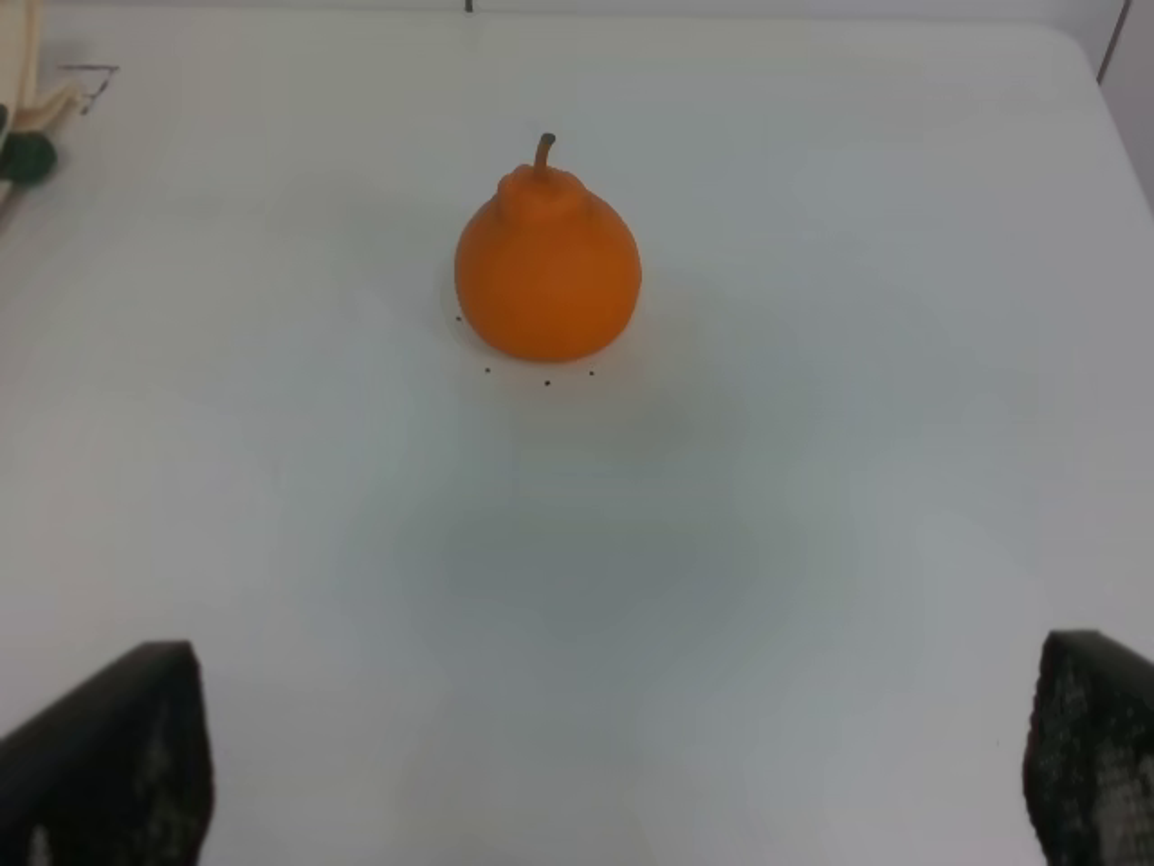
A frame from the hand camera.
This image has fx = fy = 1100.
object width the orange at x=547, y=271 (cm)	8.2
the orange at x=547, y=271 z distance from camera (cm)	47.0
